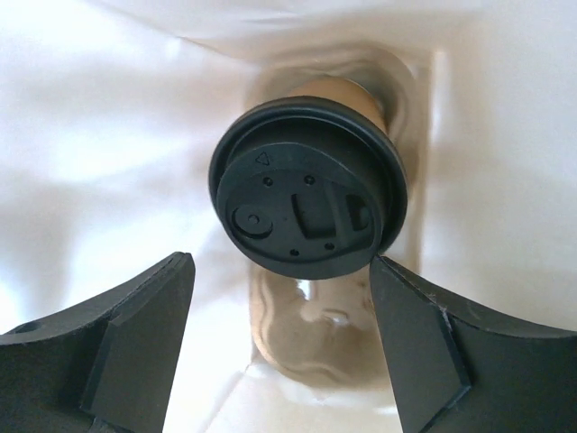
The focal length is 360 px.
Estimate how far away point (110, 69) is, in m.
0.28
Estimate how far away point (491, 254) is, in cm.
24.1
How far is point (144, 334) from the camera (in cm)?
9.7
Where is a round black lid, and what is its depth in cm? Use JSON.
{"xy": [307, 180], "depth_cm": 13.9}
